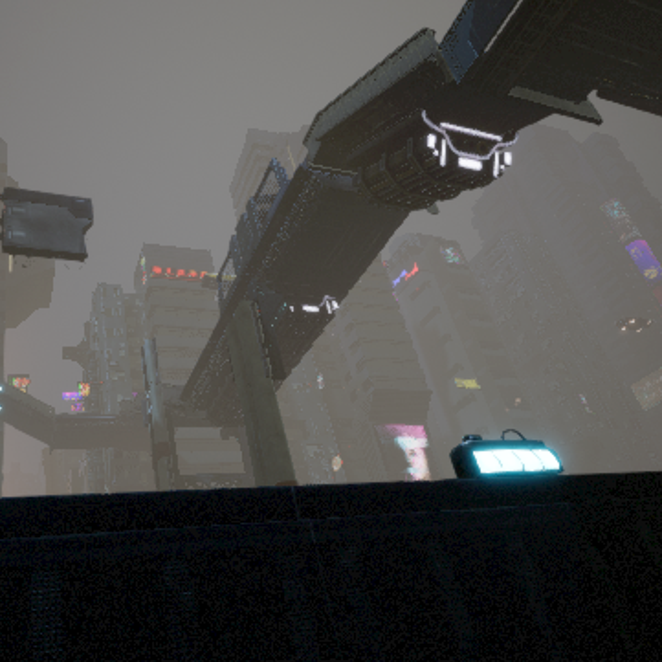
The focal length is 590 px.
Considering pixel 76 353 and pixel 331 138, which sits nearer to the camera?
pixel 331 138

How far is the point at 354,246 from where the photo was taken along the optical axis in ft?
87.5

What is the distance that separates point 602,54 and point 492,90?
3267 millimetres

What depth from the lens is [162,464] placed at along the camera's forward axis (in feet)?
114

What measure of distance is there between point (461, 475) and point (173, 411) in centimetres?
3741

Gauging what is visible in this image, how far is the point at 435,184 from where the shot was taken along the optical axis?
2033 centimetres

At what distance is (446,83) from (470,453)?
14011 mm

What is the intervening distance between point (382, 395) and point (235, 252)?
1992 inches

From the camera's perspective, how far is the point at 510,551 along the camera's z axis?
5536 millimetres

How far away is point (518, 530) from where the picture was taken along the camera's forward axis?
5725mm

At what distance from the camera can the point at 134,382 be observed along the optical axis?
2587 inches

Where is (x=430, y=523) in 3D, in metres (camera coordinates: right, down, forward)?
(0.87, 1.75, 5.29)

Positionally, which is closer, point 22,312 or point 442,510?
point 442,510

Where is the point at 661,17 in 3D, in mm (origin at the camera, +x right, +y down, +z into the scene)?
(8173, -7778, 17807)

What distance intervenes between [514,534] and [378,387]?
235ft

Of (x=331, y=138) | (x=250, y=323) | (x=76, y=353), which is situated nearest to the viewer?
(x=331, y=138)

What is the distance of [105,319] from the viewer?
67061 millimetres

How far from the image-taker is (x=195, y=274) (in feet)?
247

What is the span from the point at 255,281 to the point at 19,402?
35.4 meters

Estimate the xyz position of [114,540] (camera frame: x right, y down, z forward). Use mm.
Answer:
(-1546, 1505, 3875)

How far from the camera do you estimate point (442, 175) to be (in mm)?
19946

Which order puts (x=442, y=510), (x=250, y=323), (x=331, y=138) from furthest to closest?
1. (x=250, y=323)
2. (x=331, y=138)
3. (x=442, y=510)

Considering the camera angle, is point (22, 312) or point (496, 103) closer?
point (496, 103)
